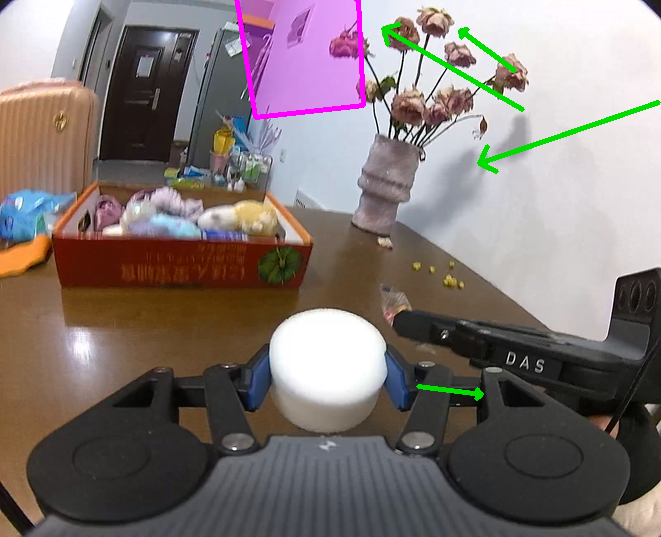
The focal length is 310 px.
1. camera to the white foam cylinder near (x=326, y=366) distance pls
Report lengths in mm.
125
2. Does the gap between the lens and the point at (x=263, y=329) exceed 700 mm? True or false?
false
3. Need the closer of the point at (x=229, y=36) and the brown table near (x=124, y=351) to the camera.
brown table near (x=124, y=351)
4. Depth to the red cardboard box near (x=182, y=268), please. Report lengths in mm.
327
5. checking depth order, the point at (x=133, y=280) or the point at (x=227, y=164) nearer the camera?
point at (x=133, y=280)
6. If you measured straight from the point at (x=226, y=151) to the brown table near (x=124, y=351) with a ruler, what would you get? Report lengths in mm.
2614
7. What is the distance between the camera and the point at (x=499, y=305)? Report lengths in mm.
575
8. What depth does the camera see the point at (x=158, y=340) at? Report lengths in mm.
262
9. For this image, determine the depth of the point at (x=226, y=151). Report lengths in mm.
2460
